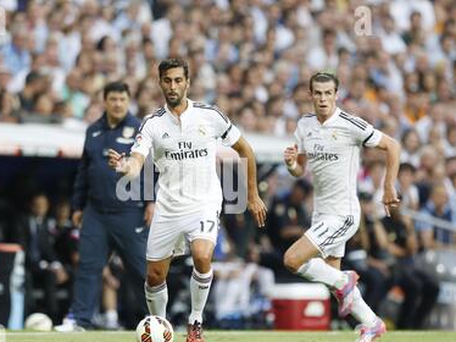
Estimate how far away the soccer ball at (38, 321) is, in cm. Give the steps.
Opposite edges: (24, 322), (52, 324)
True size ≈ 34.3 cm
Apparent size = √((52 - 24)² + (324 - 322)²) = 28 px
Focal length ≈ 1520 px
Distance from the camera = focal length · true size / apparent size = 1520 · 34.3 / 28 = 1862.0 cm
